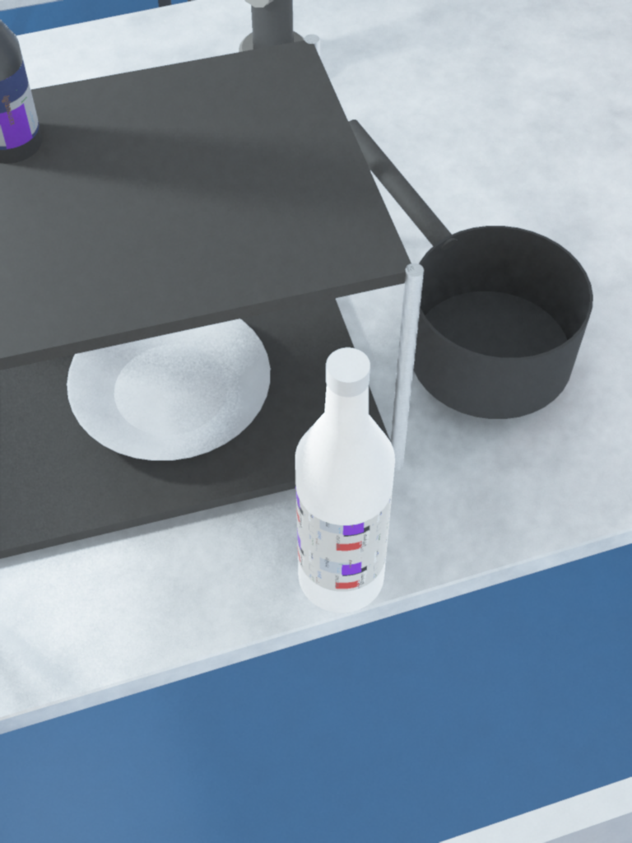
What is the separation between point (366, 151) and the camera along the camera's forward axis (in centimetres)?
121.7

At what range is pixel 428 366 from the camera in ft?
3.79

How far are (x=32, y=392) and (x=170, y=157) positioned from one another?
0.998ft

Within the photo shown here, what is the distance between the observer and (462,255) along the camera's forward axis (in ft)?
3.96

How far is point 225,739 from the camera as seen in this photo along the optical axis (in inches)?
68.44

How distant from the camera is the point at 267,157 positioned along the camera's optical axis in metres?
0.99

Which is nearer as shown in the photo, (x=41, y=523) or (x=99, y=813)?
(x=41, y=523)

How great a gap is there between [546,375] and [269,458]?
0.885ft

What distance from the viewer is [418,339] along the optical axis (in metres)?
1.15

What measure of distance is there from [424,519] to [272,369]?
0.714 feet

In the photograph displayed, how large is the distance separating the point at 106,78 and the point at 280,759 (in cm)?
104.1

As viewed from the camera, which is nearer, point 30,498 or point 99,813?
point 30,498

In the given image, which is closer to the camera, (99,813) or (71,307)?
(71,307)

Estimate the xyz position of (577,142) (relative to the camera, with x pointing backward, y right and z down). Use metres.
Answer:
(-1.395, 0.303, -0.324)

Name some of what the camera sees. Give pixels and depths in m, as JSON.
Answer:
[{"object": "pot", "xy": [490, 308], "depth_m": 1.243}, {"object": "bottle", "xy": [344, 493], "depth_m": 0.892}]

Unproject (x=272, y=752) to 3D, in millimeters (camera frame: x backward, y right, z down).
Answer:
(-1728, -62, 475)

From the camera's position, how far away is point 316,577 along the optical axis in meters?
1.01

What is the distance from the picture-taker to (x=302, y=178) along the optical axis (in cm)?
97.5
